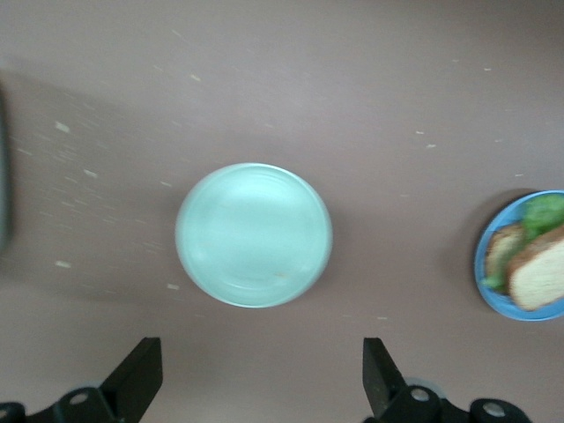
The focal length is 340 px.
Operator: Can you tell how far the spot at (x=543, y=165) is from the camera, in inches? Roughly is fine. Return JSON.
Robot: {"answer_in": 19}
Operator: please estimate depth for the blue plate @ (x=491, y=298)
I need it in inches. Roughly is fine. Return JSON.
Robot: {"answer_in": 20}
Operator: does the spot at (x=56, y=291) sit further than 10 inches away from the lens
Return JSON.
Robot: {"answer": true}
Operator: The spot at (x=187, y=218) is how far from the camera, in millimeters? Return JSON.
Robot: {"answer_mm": 450}
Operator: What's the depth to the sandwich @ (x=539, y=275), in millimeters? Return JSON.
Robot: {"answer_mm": 456}
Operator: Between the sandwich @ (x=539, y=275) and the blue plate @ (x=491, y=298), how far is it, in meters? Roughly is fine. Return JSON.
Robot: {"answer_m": 0.07}
